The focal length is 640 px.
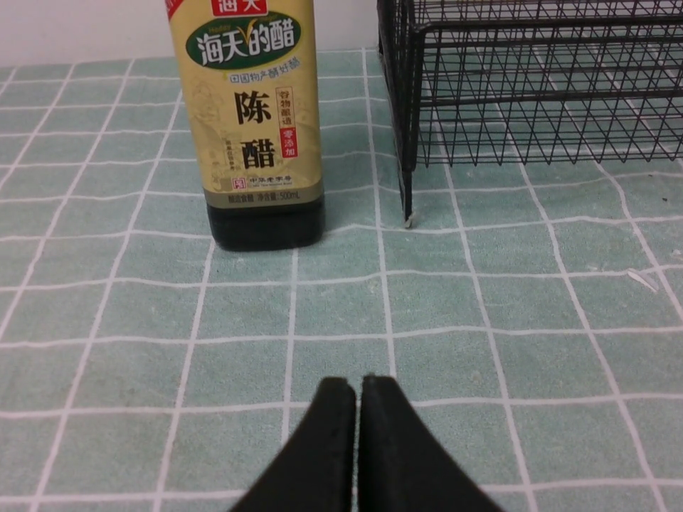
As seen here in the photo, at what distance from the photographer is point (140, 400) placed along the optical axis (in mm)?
284

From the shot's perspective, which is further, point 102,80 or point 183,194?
point 102,80

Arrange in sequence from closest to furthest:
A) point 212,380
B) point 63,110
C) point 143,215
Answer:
point 212,380
point 143,215
point 63,110

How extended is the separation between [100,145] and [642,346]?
1.203 ft

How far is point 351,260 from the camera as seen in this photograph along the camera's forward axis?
1.174 feet

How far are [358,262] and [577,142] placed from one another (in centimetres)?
19.6

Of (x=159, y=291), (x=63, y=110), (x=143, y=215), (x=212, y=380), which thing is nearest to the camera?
(x=212, y=380)

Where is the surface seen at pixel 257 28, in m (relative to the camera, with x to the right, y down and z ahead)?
(-0.036, -0.098, 0.279)

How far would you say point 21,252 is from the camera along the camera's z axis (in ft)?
1.194

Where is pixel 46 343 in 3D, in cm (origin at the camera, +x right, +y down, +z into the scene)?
(-14.2, 4.2, 31.0)

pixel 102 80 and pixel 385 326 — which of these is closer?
pixel 385 326

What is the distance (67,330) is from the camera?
0.317 meters

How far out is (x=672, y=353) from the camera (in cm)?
30.3

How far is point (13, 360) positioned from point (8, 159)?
0.194m

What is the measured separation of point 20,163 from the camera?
17.21 inches

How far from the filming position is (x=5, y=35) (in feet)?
1.818

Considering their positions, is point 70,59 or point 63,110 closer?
point 63,110

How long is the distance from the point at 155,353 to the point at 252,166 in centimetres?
10.3

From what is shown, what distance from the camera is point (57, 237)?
374mm

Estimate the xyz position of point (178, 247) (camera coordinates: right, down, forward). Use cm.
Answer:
(-9.3, -0.5, 36.7)

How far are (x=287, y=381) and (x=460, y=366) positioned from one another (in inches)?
3.17

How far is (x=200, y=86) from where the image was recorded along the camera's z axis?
0.294 metres

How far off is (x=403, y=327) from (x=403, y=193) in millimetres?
97
